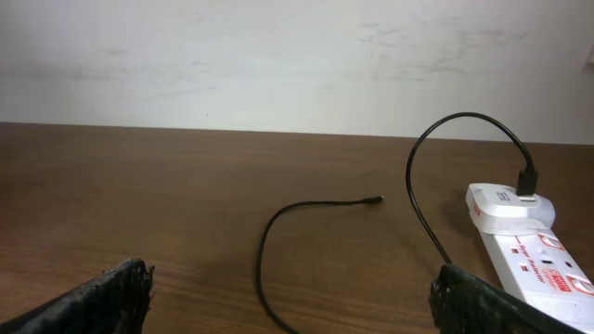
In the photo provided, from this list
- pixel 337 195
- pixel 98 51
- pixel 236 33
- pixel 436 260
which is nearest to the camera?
pixel 436 260

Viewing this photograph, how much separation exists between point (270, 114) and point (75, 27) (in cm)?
45.3

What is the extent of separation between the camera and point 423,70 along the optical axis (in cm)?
52.8

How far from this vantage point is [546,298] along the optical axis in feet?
0.80

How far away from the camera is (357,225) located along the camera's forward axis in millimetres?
373

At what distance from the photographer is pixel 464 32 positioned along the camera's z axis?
1.601 ft

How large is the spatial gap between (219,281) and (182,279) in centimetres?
4.1

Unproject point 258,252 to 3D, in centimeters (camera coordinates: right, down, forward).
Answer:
(-4.1, 9.8, 34.1)

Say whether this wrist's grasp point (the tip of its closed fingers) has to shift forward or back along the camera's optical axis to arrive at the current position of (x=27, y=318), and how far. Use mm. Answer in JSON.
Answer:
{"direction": "back", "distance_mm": 36}

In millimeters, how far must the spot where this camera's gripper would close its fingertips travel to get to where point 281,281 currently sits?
226

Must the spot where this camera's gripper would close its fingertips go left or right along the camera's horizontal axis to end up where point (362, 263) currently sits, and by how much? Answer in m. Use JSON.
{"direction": "right", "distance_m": 0.073}

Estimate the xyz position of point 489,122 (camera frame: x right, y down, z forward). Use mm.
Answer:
(334, -76, 511)

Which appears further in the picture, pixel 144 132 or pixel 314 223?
pixel 144 132

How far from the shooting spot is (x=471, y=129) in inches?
21.97

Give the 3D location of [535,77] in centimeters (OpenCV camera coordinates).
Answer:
(40.0, -14.7, 49.5)

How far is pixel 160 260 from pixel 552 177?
1.813 ft

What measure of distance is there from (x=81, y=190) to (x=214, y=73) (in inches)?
12.62

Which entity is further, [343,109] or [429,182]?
[343,109]

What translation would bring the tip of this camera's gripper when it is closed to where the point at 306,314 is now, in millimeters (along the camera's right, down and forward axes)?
(12, 100, 177)

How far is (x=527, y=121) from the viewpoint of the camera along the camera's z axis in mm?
529

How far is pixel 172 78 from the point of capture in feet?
2.10

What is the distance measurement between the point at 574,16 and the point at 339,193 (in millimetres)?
443

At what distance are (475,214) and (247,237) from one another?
259 mm

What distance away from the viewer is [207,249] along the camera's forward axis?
0.35 metres

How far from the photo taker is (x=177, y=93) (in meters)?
0.65

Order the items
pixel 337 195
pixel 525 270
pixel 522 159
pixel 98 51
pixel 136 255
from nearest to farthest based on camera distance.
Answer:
1. pixel 525 270
2. pixel 136 255
3. pixel 337 195
4. pixel 522 159
5. pixel 98 51
